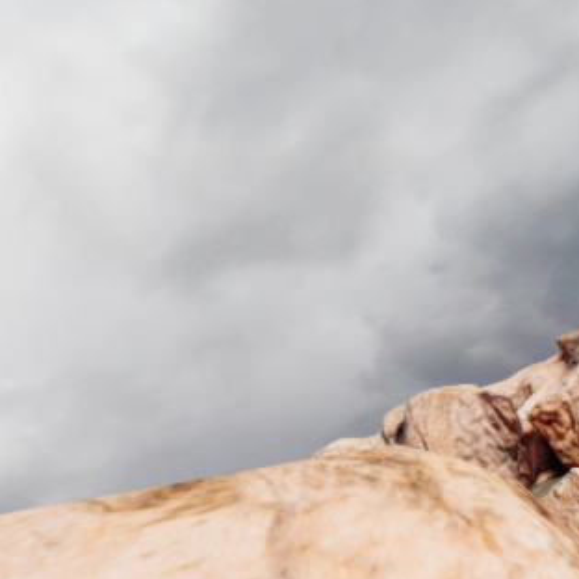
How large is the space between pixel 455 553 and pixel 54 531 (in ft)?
10.8

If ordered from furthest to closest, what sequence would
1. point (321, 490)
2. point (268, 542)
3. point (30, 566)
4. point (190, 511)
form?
point (321, 490) → point (190, 511) → point (268, 542) → point (30, 566)

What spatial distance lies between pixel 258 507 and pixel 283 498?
0.90 feet

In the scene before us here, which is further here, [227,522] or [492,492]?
[492,492]

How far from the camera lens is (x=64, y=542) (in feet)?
15.7

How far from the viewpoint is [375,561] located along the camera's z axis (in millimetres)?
4743

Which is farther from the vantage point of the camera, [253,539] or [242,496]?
[242,496]

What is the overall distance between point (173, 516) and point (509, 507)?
10.4 ft

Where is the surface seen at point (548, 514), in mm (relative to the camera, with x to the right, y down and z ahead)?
(2809, 2453, 6235)

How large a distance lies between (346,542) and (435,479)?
1.46 meters

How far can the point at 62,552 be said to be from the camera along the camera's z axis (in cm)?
466

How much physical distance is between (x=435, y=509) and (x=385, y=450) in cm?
127

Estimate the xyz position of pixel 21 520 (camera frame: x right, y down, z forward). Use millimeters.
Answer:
(-2215, 1943, 5096)

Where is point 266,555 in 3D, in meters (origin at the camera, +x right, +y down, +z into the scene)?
(-0.17, 2.13, 4.72)

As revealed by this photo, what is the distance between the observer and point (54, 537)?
485 centimetres

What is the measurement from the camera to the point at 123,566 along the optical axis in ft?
14.8

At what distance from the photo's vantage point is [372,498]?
558 centimetres

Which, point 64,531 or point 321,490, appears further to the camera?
point 321,490

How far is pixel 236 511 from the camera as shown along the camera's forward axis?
17.3 ft

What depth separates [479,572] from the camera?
470 cm

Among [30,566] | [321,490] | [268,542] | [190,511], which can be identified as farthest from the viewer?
[321,490]

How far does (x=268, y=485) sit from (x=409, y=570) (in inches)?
63.9

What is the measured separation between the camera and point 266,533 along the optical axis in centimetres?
498
